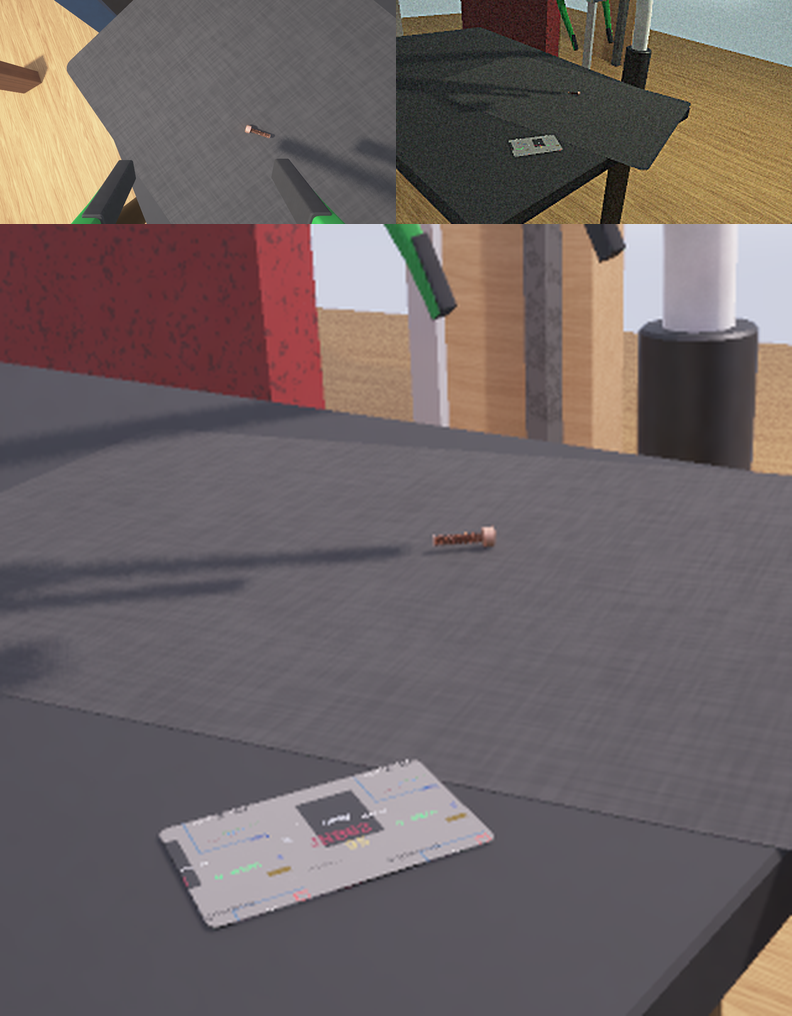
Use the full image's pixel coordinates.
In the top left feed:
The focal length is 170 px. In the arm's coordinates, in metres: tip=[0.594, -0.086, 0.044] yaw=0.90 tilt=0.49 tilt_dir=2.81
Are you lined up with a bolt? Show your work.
Bolt: pixel (255, 131)
Where the gripper would land: (216, 147)
Error right in the picture ≈ 0.046 m
Error up in the picture ≈ 0.019 m
Picture right, in the arm's axes = (cos(yaw), sin(yaw)) = (cos(0.90), sin(0.90)) = (0.622, 0.783)
Picture up, in the arm's axes = (-sin(yaw), cos(yaw)) = (-0.783, 0.622)
Move = error right * picture right + error up * picture up = 0.046 * (0.622, 0.783) + 0.019 * (-0.783, 0.622) = (0.014, 0.048) m
Goal = tip + move = (0.594, -0.086) + (0.014, 0.048) = (0.608, -0.038) m
Length of the move = sqrt(0.014^2 + 0.048^2) = 0.050 m
Lined up (within 0.02 m)? 0.050 >= 0.02, so no
